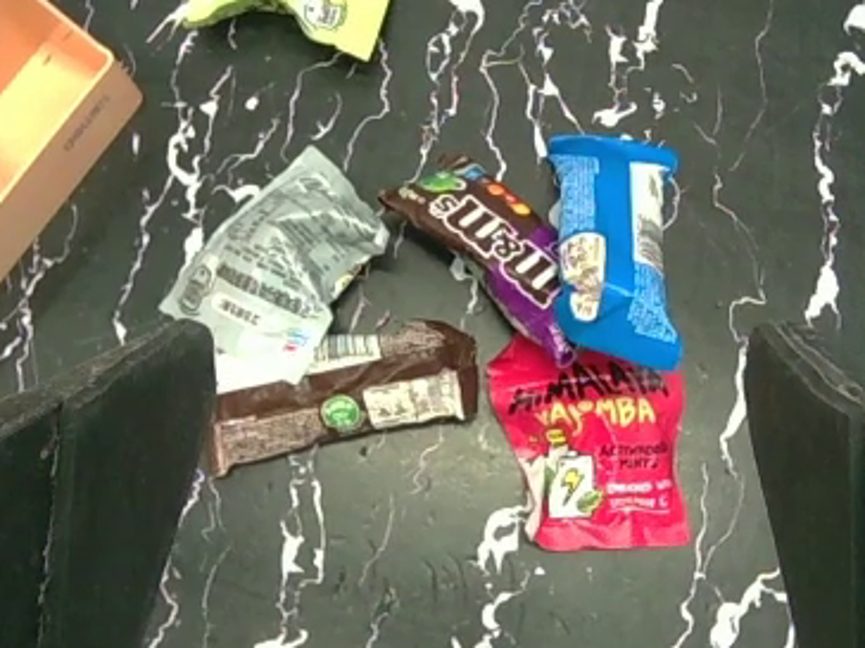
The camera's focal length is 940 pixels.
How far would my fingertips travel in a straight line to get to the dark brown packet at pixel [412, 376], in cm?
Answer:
Something like 26 cm.
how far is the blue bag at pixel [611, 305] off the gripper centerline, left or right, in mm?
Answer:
From here, 44 mm right.
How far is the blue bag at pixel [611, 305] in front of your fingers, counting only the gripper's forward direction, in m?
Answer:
Around 0.14 m to go.
